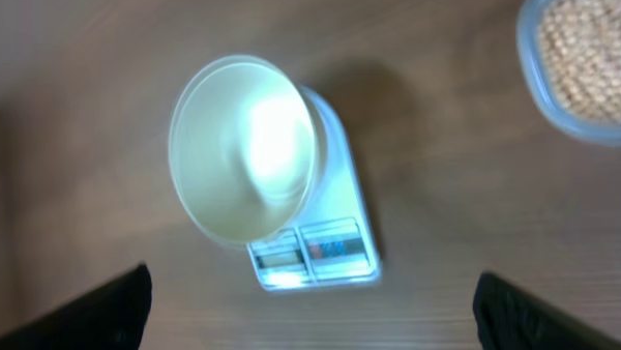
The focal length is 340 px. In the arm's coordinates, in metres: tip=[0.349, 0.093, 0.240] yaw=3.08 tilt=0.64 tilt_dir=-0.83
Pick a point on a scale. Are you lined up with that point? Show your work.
Scale: pixel (322, 255)
Spot straight below the gripper: (439, 200)
Error right in the image ≈ -0.116 m
Error up in the image ≈ -0.063 m
Image right, in the arm's axes = (cos(yaw), sin(yaw)) = (cos(3.08), sin(3.08)) = (-0.998, 0.062)
Image up, in the arm's axes = (-sin(yaw), cos(yaw)) = (-0.062, -0.998)
Move = error right × image right + error up × image up = -0.116 × (-0.998, 0.062) + (-0.063) × (-0.062, -0.998) = (0.120, 0.056) m
Target = tip + move = (0.349, 0.093) + (0.120, 0.056) = (0.469, 0.149) m
Length of the move = √(0.120² + 0.056²) = 0.132 m
Lined up (within 0.02 m)? 0.132 ≥ 0.02, so no
